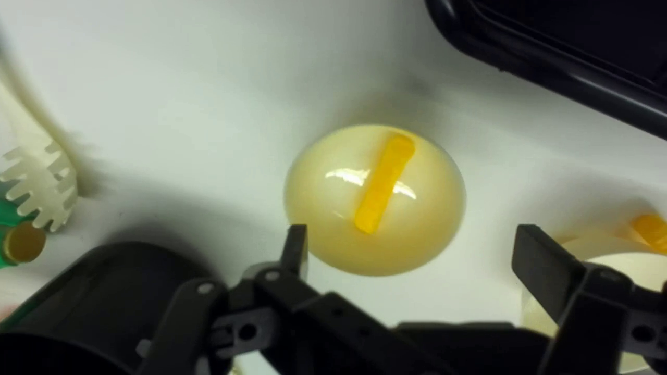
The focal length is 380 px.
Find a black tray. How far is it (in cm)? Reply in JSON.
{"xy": [547, 67], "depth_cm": 14.1}
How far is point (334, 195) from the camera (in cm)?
20.1
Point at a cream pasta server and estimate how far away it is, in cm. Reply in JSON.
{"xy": [46, 177], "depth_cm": 21.9}
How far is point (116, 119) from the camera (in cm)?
20.7
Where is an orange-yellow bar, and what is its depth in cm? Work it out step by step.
Position in the image: (385, 185)
Endpoints: (368, 176), (393, 188)
Apparent size = sqrt((393 - 368)^2 + (188 - 176)^2) = 28 px
True size ≈ 1.4 cm
Depth = focal length * true size / apparent size = 380 * 1.4 / 28 = 19.0 cm
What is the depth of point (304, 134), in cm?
19.9
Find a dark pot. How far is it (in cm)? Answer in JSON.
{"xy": [140, 281], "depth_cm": 21.6}
